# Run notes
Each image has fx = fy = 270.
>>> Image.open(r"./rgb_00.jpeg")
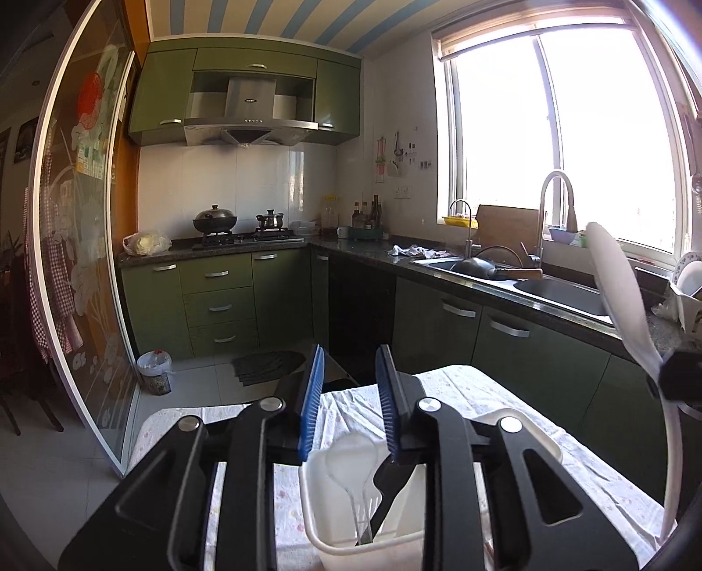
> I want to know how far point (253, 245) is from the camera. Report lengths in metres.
1.59 metres
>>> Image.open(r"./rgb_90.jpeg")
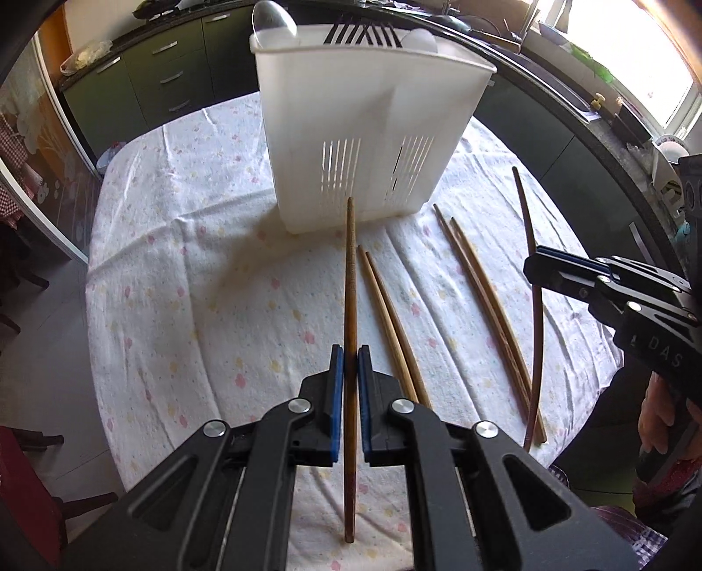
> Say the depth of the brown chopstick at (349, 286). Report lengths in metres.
0.13 metres
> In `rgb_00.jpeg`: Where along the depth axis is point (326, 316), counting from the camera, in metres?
1.68 metres
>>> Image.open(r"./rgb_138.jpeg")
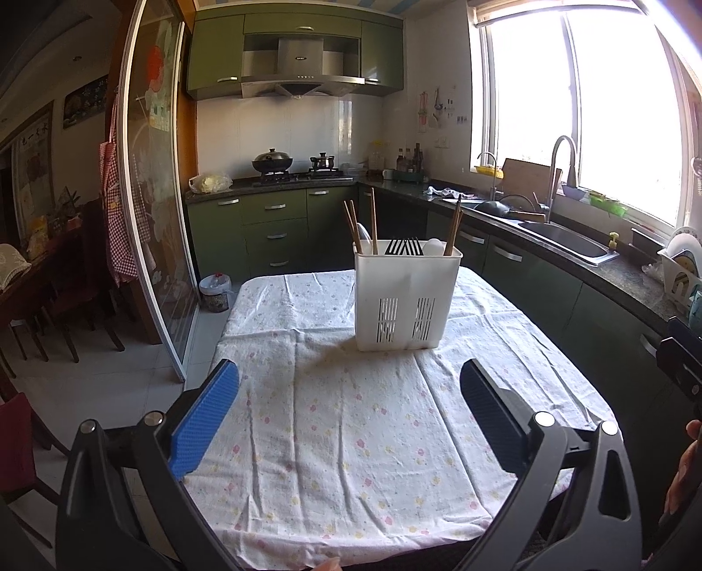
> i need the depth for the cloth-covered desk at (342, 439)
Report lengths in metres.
0.27 metres
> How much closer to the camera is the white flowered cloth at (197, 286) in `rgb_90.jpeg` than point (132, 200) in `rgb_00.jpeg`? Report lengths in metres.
1.24 metres
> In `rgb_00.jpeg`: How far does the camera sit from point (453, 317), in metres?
0.80 metres
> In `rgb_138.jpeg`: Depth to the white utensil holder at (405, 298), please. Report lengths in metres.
0.36 metres
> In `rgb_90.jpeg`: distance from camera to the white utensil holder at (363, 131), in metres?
0.14 metres
